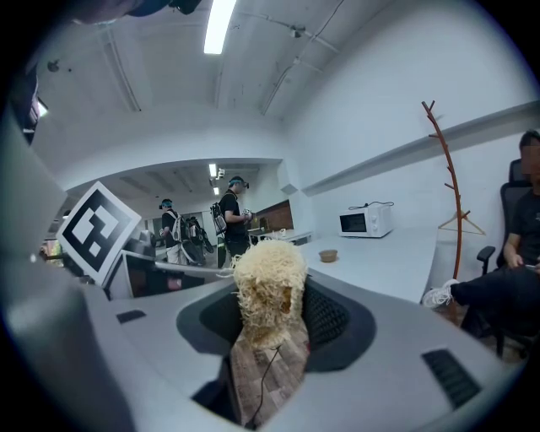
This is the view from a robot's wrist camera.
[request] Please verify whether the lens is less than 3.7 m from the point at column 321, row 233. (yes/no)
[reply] Yes
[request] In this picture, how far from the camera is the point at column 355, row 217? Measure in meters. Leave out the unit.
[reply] 1.00
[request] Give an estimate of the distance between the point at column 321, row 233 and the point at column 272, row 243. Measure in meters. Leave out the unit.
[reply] 2.18
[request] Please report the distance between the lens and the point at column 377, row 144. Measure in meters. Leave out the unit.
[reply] 0.95
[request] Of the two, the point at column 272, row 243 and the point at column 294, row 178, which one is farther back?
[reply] point at column 294, row 178
